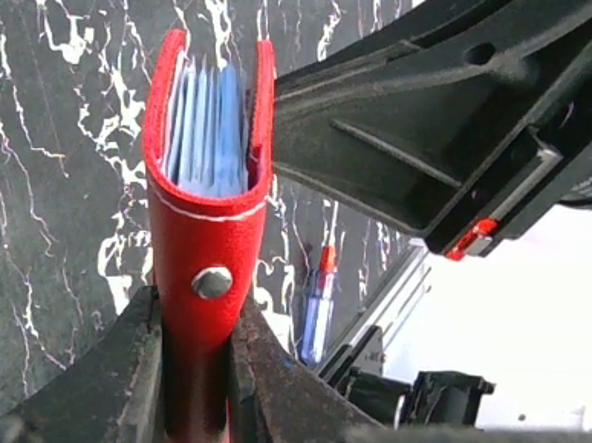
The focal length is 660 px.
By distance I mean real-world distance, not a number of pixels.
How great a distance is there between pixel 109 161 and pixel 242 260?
247 millimetres

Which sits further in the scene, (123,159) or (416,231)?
(123,159)

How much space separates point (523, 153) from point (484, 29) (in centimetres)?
4.0

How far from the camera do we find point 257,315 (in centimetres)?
12.2

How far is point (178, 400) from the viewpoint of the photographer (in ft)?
0.416

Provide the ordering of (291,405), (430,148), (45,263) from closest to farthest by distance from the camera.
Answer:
1. (291,405)
2. (430,148)
3. (45,263)

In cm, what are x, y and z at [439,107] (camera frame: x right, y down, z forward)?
(4.4, -3.6, 21.4)

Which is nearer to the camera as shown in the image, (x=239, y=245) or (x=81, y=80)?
(x=239, y=245)

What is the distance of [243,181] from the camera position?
10.6 centimetres

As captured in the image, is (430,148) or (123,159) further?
(123,159)

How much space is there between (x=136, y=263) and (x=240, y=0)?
19.1 cm

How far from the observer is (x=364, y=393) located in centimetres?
65.2

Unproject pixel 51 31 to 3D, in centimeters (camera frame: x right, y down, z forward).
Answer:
(-11.2, -8.7, 29.1)

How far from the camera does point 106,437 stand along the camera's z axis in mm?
66

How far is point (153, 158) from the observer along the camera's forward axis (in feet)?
0.330

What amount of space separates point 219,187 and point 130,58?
264 mm

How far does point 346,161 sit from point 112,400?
0.498 feet

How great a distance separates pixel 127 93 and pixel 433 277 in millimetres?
649

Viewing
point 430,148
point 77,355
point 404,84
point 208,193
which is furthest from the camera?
point 77,355

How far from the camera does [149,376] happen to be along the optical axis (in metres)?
0.092

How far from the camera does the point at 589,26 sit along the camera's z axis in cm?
19.7

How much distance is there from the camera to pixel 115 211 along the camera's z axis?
1.132 ft

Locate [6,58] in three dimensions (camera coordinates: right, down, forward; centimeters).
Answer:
(-12.5, -7.0, 27.0)
